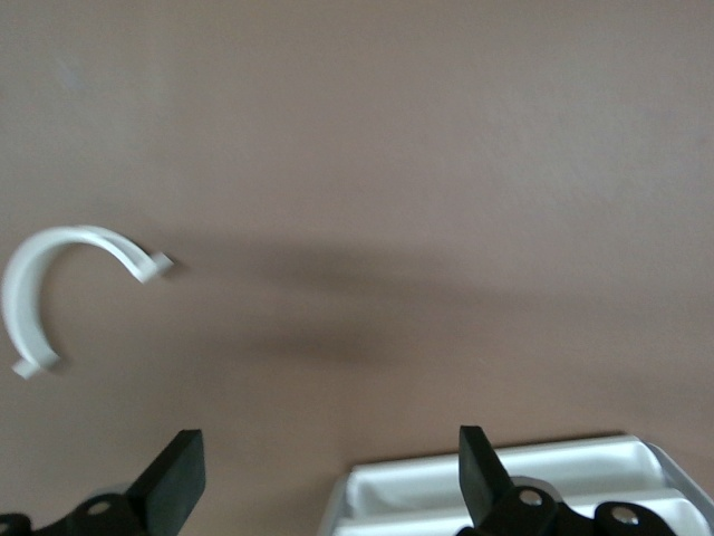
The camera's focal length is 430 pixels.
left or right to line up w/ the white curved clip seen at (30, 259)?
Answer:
That's left.
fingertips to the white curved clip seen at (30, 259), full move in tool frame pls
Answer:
Move 311 millimeters to the left, 53 millimeters up and 257 millimeters forward.
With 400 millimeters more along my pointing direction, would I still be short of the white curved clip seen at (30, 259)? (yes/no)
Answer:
No.
